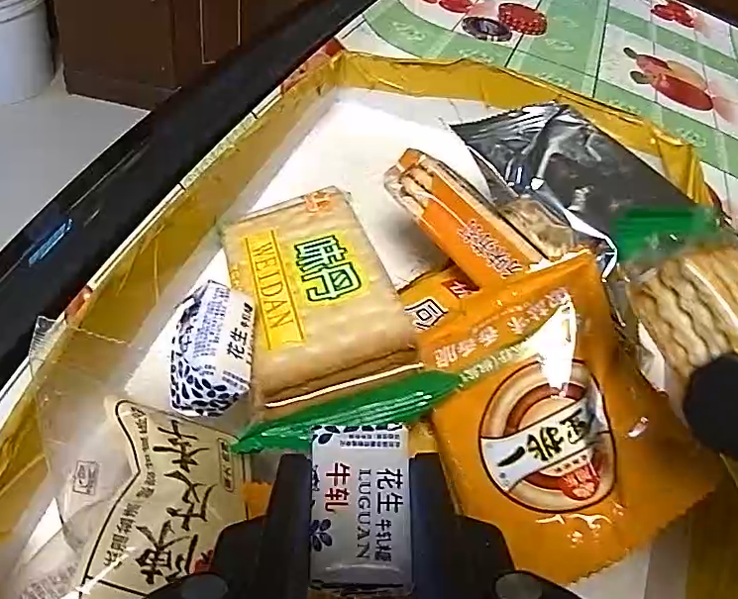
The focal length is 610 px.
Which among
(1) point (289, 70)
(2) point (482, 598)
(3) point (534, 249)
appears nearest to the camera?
(2) point (482, 598)

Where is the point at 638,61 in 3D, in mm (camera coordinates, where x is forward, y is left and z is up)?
(425, -213, 189)

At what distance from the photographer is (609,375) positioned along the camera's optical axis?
0.15 meters

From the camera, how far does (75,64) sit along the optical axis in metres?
1.53

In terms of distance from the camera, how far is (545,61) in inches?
15.39

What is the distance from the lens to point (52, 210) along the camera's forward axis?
9.73 inches

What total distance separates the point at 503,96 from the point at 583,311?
0.519 feet

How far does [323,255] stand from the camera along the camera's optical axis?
19.0 centimetres

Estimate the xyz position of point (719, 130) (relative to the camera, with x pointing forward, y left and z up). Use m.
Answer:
(0.373, -0.250, 0.122)

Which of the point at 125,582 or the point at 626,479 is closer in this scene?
the point at 125,582

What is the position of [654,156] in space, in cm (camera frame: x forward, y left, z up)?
(27.0, -13.9, 7.0)

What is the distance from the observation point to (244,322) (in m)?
0.16

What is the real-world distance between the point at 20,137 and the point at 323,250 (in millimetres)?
1665

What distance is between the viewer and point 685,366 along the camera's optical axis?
4.24 inches

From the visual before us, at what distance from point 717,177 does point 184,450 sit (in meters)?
0.34

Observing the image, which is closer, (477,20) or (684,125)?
(684,125)

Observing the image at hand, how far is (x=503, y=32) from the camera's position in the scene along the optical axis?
0.41 metres

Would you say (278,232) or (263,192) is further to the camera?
(263,192)

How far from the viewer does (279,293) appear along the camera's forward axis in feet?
0.59

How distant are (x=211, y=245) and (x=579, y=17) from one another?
41.3cm

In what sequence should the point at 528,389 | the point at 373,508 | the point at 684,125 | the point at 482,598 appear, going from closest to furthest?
the point at 482,598, the point at 373,508, the point at 528,389, the point at 684,125

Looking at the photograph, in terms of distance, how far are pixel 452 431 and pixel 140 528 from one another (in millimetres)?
83

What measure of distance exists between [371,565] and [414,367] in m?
0.06
